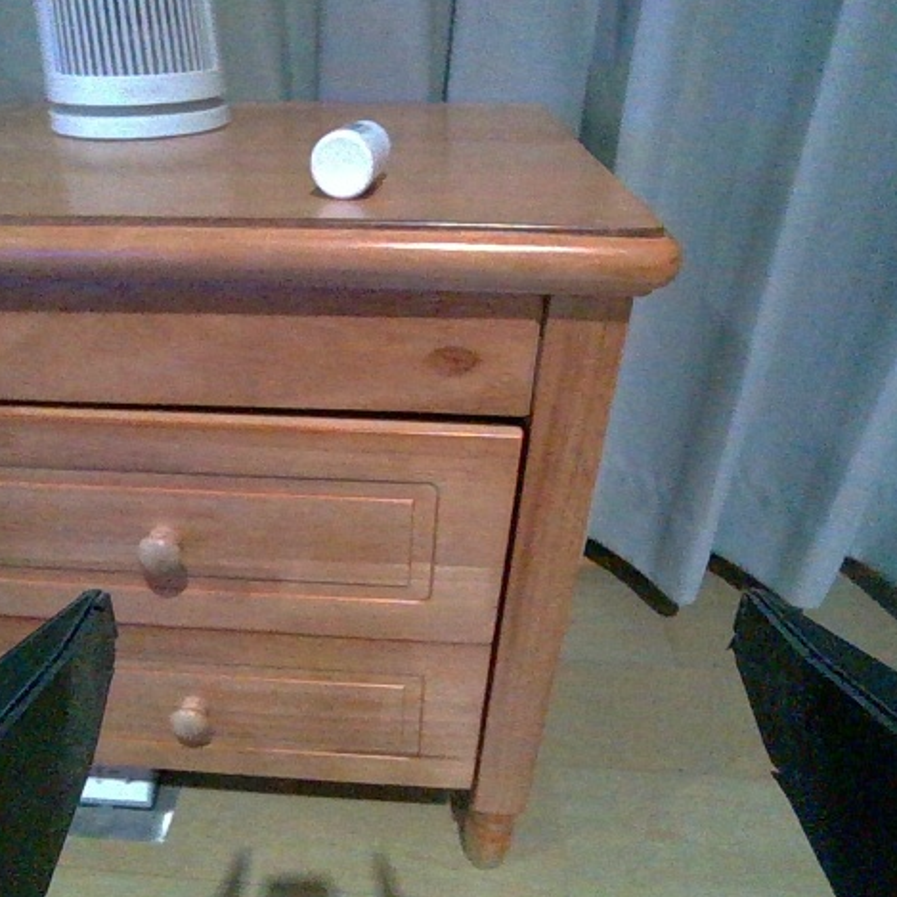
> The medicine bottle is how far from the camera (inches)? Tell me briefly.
13.9 in or so.
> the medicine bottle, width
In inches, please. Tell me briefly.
Roughly 1.2 in.
